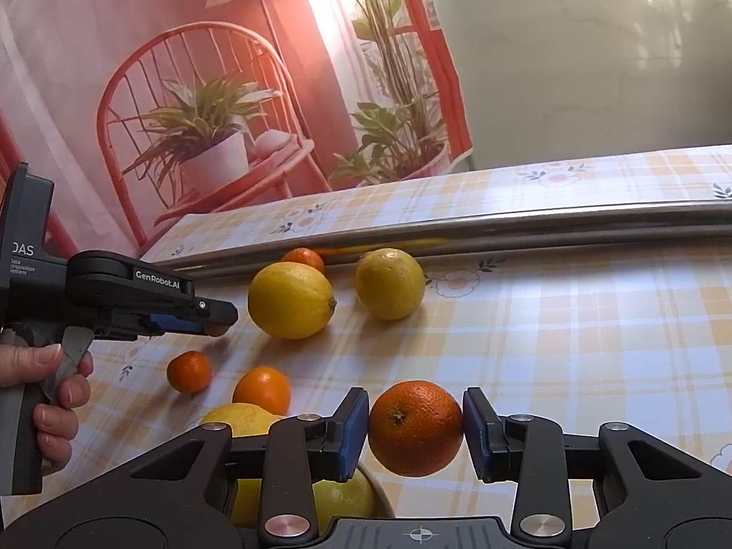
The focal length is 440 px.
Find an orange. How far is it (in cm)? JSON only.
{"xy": [416, 427], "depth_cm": 12.2}
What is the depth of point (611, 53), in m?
1.047
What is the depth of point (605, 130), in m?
1.207
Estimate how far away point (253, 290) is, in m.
0.286
